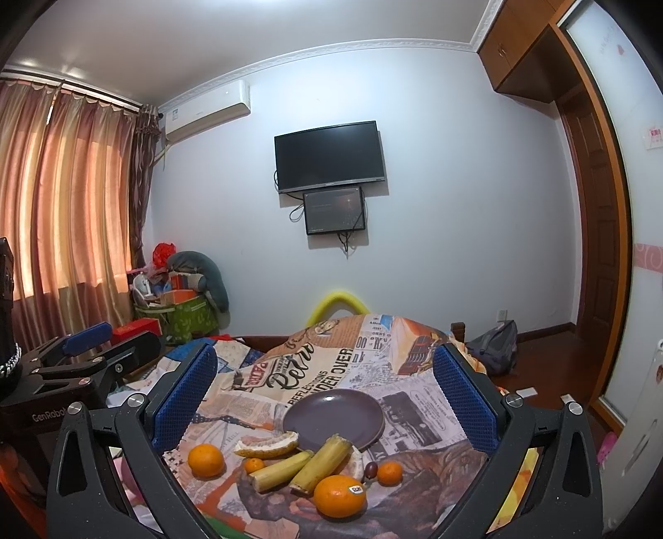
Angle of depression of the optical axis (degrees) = 7
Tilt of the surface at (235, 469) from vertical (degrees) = 90
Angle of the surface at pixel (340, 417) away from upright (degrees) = 80
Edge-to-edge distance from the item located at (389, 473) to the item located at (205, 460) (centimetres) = 23.7
